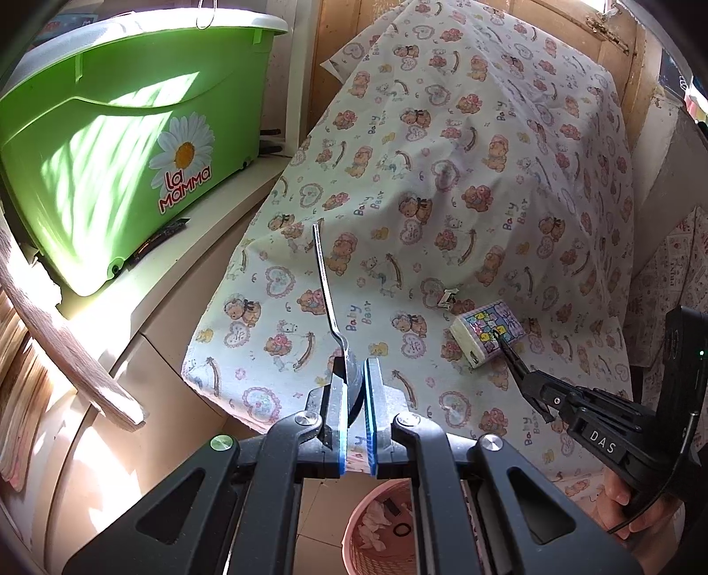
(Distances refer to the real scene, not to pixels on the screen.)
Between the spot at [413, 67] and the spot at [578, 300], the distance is 0.396 meters.
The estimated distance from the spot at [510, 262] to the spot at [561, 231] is 0.079 meters.
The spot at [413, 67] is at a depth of 0.268 meters.
